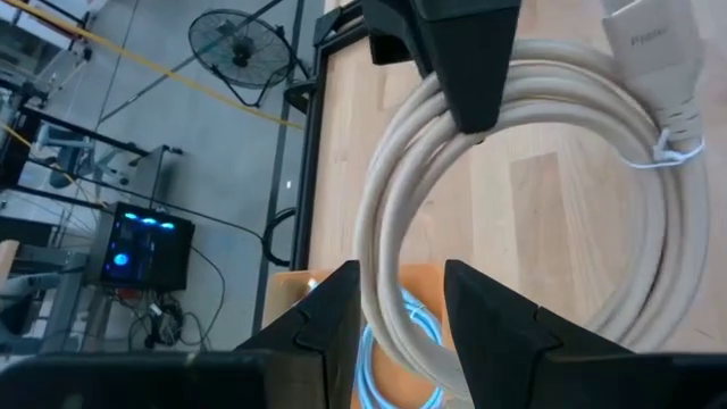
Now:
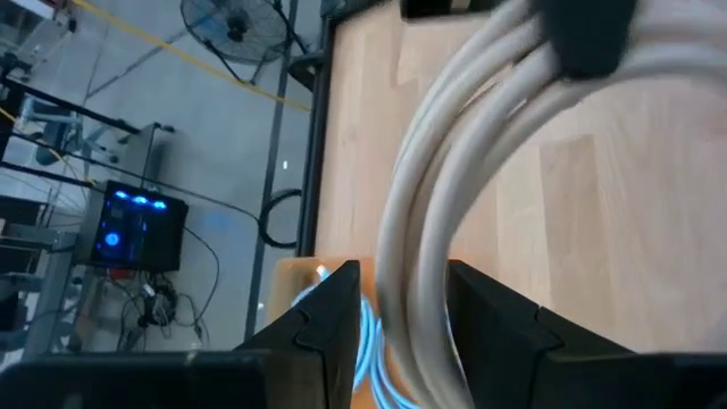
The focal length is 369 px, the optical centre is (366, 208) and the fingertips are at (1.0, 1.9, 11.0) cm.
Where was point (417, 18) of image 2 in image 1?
[385, 63]
